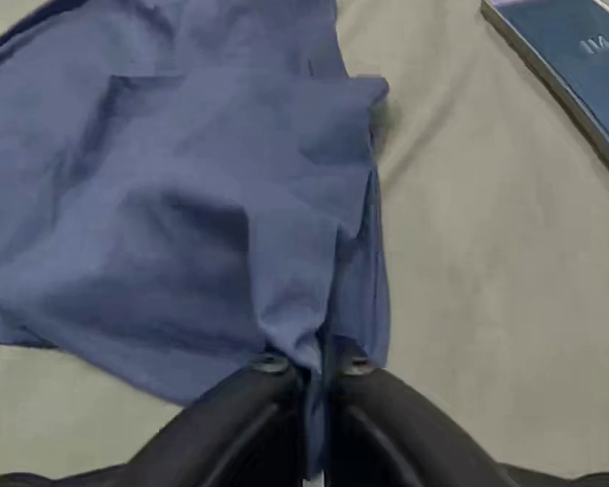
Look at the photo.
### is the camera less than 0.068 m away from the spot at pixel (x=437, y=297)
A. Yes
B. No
B. No

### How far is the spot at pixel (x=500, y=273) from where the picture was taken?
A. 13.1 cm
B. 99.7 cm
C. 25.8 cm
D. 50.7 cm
A. 13.1 cm

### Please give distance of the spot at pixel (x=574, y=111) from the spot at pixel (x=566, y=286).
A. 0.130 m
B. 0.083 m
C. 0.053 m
B. 0.083 m

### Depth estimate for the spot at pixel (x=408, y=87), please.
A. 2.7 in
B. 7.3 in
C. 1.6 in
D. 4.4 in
B. 7.3 in

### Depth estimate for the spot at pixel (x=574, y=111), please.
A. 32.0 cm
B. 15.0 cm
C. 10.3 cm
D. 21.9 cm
B. 15.0 cm

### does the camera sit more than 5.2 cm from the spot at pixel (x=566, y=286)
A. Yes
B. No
A. Yes

